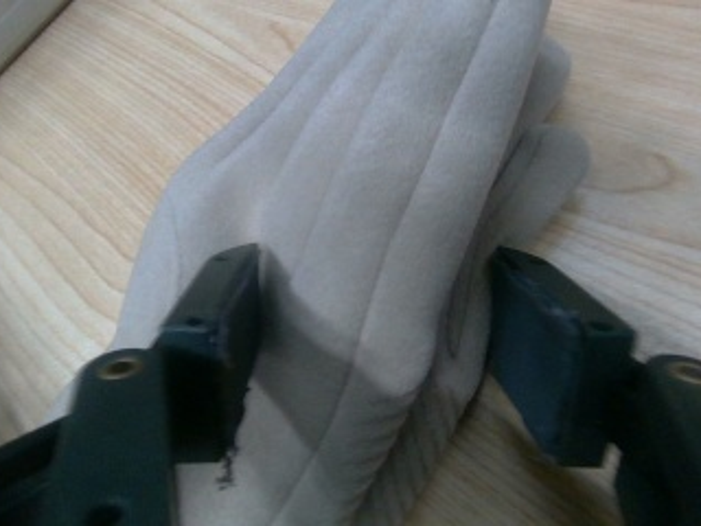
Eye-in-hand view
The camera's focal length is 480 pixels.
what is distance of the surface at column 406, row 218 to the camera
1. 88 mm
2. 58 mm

1

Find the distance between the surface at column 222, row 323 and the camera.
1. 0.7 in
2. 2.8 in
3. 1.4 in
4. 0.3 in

2

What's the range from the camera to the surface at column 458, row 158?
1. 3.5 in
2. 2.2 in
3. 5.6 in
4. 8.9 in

1

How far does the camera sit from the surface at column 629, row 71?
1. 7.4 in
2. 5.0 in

2

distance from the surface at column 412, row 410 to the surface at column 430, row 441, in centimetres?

0.6 cm

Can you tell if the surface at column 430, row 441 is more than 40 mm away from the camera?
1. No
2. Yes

2

